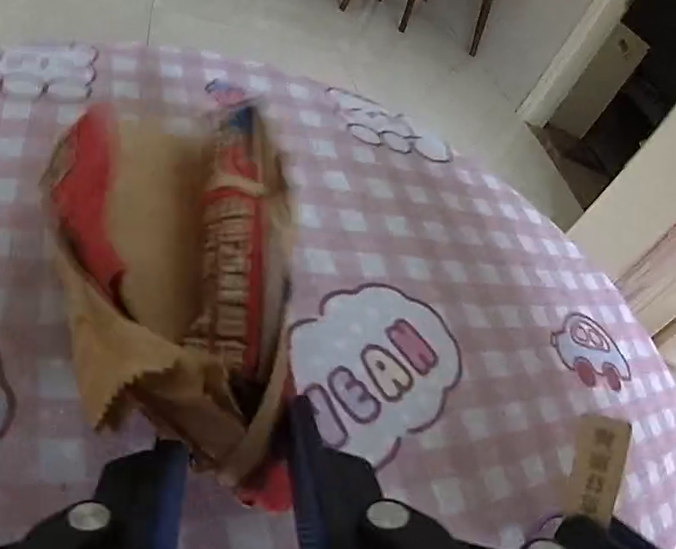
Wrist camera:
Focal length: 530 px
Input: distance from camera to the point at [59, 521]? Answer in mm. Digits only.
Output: 67
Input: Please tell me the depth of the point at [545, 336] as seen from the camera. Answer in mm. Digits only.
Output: 242
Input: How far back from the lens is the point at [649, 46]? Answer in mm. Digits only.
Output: 2438
